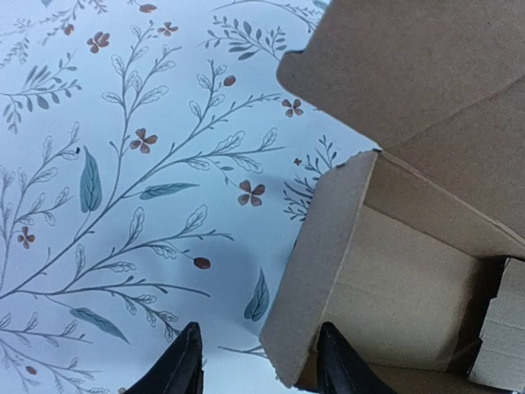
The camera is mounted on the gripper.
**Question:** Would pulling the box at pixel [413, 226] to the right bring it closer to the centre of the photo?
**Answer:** no

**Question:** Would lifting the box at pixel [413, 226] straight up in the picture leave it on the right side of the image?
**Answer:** yes

